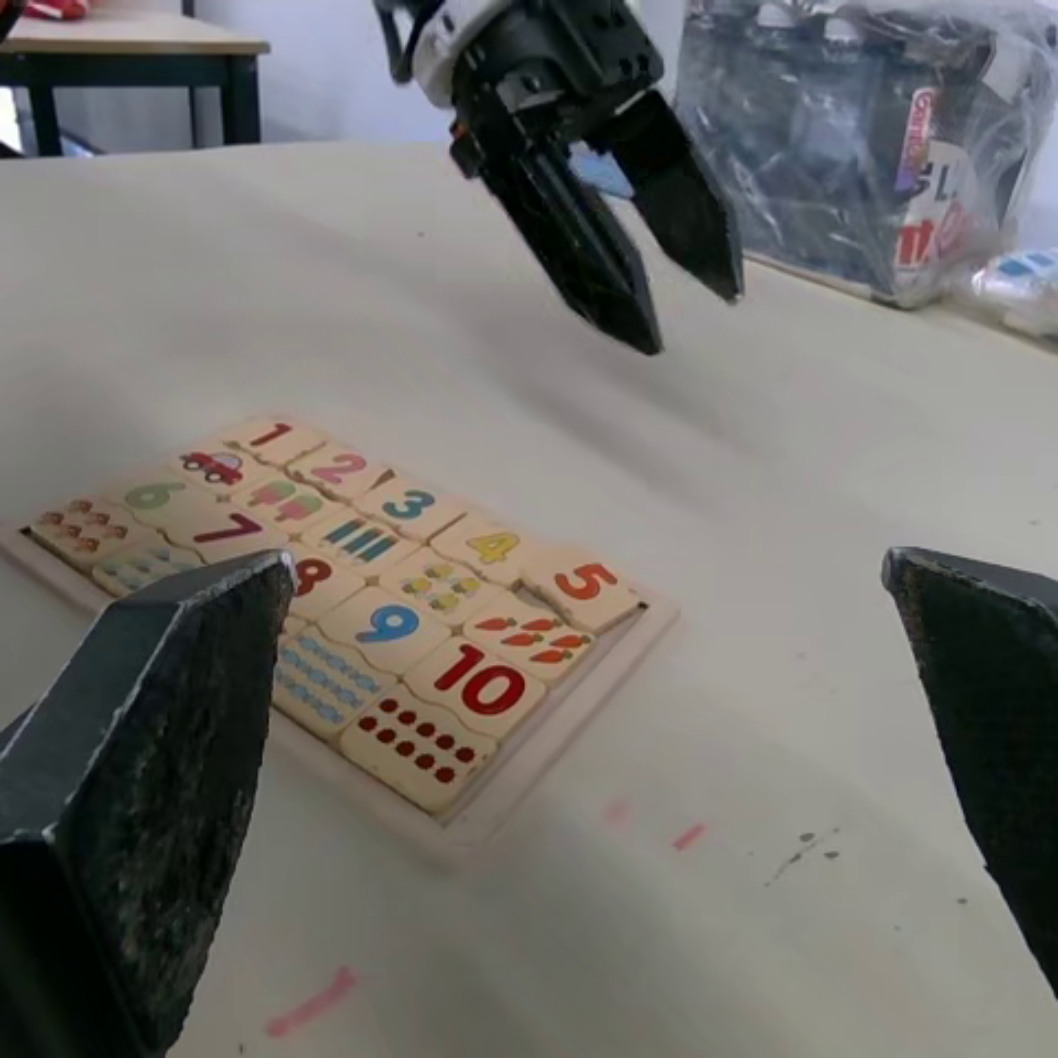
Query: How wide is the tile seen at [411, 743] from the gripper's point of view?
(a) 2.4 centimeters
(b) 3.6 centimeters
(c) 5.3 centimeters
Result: b
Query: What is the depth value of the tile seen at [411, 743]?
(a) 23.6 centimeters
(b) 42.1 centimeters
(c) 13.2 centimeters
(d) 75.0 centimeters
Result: a
